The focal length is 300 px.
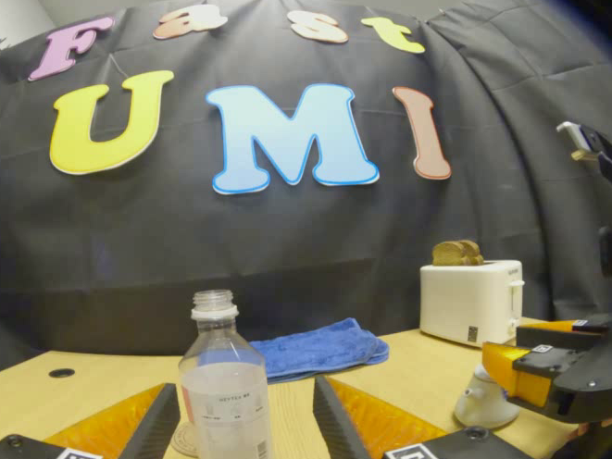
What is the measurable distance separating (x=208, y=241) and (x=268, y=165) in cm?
20.8

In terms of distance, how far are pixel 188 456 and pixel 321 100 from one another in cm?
74.1

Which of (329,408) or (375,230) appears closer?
(329,408)

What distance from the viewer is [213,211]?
53.8 centimetres

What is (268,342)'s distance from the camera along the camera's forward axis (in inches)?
20.14

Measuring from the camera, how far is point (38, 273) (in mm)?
433

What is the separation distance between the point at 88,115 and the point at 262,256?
0.54 metres

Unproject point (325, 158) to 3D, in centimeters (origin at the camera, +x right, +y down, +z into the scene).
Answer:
(4.5, -16.7, 60.2)

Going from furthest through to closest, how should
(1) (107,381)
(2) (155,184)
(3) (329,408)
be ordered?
1. (2) (155,184)
2. (1) (107,381)
3. (3) (329,408)

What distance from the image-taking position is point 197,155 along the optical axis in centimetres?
54.2

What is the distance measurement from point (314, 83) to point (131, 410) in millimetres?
731

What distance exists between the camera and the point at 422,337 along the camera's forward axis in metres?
0.55

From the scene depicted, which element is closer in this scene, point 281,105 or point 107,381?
point 107,381

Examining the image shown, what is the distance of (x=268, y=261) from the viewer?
1.818ft

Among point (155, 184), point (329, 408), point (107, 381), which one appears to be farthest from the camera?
point (155, 184)

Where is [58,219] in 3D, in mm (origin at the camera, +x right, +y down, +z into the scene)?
(-503, -37, 456)

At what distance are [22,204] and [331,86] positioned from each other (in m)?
0.78

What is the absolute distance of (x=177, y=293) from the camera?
0.51 meters

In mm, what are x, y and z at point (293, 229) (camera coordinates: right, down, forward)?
(-25, -1, 572)

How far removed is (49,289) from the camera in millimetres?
440

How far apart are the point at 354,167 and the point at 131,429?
61.9cm

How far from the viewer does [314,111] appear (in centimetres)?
61.3
